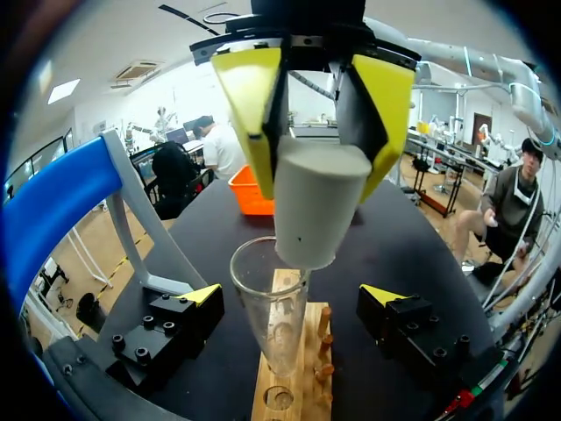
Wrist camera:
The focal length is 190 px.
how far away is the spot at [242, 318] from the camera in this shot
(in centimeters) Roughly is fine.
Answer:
About 23 cm.
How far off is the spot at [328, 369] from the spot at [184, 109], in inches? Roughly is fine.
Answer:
Estimated: 260 in.
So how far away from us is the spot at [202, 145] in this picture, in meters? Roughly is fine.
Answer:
That's 1.82 m.
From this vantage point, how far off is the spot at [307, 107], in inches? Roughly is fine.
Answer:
Around 170 in.
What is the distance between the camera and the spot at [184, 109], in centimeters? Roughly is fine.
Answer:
It's 446 cm away.
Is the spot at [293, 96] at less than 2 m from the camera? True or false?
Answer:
false
